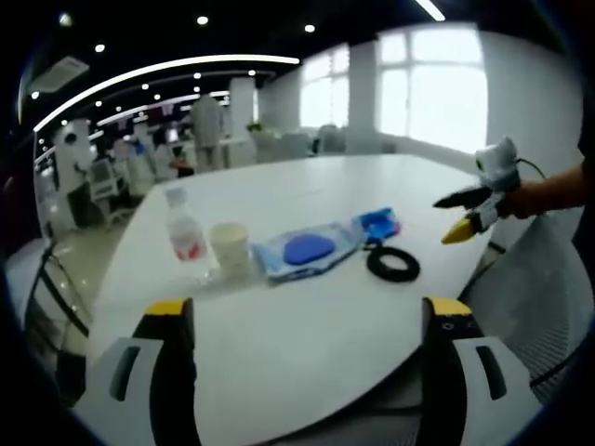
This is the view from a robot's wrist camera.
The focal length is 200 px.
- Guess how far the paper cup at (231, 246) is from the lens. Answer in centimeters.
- Close to 29.5 centimeters.
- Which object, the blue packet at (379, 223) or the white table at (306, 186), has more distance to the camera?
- Probably the white table.
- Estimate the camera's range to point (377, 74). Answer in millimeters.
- Looks like 2320 millimeters.
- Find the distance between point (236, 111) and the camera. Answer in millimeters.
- Around 4871 millimeters.
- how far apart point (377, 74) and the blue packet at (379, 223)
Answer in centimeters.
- About 307.3 centimeters, straight-line.
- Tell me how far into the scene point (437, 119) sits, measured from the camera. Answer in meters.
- Approximately 1.888 meters.
